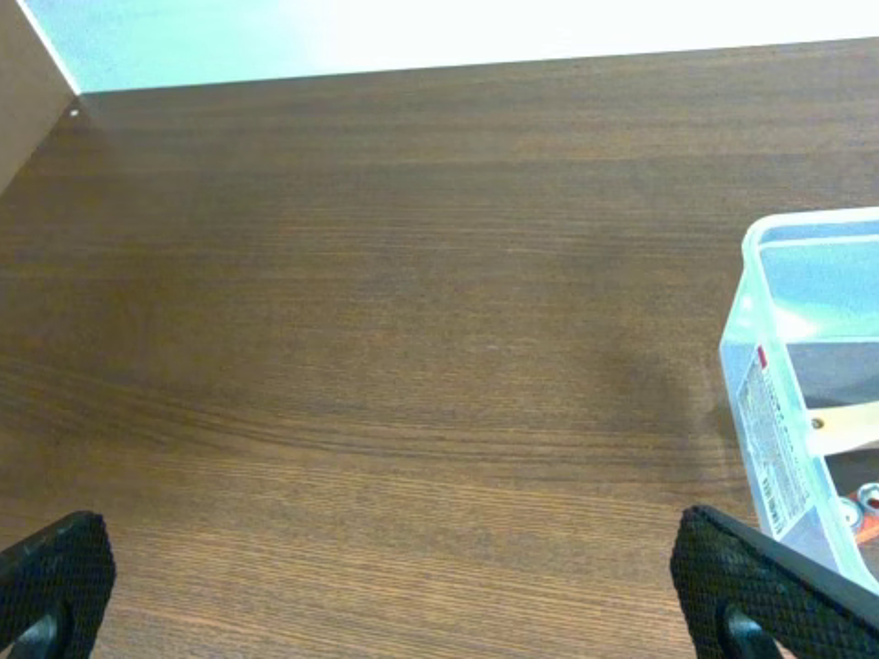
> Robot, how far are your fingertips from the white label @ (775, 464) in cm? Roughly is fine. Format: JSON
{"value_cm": 25}
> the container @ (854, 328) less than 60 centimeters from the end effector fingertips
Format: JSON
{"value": true}
